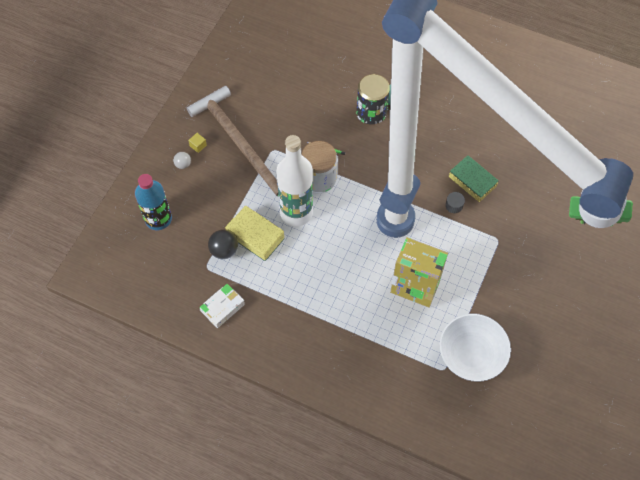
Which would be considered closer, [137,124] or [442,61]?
[442,61]

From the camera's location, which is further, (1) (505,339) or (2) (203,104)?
(2) (203,104)

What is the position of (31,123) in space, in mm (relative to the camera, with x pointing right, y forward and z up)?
(-1010, 3182, 408)

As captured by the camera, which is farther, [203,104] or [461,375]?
[203,104]

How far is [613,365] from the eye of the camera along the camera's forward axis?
1.93 m

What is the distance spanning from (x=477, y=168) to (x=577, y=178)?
0.67 m

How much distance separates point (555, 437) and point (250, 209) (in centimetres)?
81.9

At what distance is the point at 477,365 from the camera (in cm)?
192.8

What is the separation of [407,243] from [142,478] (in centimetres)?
123.8

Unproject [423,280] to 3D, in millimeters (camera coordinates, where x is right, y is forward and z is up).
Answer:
(214, 1881, -84)

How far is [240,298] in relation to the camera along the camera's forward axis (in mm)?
1973

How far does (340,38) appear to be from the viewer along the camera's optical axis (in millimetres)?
2316

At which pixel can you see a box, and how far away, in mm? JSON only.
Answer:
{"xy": [222, 305], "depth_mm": 1966}

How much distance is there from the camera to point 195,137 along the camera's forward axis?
2151 mm

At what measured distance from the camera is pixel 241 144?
2148 millimetres

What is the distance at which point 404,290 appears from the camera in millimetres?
1963

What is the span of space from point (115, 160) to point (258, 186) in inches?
45.10

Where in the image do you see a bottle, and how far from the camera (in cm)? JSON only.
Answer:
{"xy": [295, 185], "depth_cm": 191.1}

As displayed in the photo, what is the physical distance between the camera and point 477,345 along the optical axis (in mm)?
1947
